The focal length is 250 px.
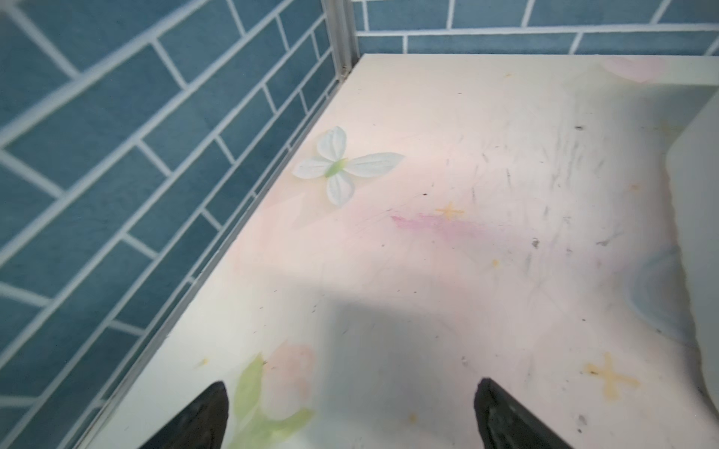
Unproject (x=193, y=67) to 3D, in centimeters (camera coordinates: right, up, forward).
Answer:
(-14.5, 14.8, 23.0)

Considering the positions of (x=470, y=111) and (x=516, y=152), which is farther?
(x=470, y=111)

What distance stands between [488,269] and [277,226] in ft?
0.593

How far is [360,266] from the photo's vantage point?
204 mm

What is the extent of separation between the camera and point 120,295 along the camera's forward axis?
8.71 inches

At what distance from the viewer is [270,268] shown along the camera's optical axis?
0.706 ft

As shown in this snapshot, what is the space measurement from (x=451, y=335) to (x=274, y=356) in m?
0.121

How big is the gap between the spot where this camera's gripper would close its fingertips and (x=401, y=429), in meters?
0.077

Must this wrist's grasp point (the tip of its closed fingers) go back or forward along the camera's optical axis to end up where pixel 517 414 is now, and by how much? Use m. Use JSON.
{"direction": "back", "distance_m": 0.022}

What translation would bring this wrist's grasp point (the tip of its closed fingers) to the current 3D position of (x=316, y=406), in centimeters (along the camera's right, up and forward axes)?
(-2.0, -4.5, 6.2)

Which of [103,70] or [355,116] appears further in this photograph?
[355,116]

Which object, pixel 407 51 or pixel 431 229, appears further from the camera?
pixel 407 51

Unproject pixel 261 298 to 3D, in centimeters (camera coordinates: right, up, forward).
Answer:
(-7.2, -4.3, 20.1)

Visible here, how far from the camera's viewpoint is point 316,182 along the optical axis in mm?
259

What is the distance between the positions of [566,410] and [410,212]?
153mm

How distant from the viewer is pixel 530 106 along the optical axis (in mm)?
261

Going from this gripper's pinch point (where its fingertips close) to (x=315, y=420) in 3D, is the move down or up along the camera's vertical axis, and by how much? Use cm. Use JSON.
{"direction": "down", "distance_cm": 5.0}

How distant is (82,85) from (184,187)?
0.314ft

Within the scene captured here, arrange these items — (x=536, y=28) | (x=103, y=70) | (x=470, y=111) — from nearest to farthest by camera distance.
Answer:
(x=103, y=70), (x=470, y=111), (x=536, y=28)

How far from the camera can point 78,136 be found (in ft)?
0.568

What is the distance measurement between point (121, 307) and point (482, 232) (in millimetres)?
316

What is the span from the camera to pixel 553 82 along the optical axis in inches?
10.61

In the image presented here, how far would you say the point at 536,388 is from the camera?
0.144 metres

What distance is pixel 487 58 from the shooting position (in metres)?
0.319

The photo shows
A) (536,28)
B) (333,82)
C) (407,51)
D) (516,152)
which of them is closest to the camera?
(516,152)

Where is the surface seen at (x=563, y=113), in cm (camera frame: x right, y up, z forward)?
(20.9, 11.7, 24.8)

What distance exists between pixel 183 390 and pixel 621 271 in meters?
0.307
